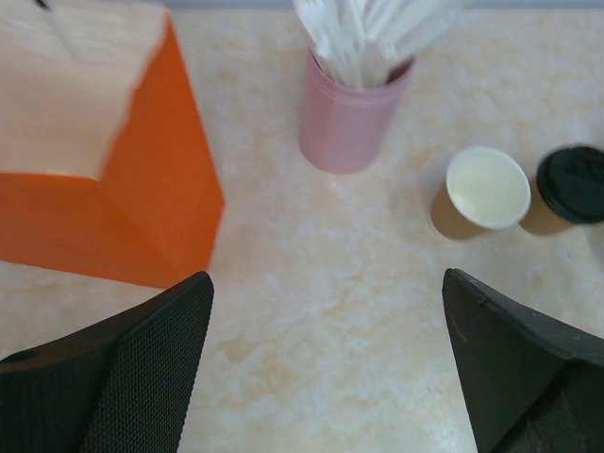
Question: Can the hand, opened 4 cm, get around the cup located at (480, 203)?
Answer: nope

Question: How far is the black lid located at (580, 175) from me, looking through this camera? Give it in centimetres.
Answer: 41.7 cm

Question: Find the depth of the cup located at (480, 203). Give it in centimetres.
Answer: 45.5 cm

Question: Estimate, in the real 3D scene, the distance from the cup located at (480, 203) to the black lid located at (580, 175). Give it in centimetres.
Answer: 10.1 cm

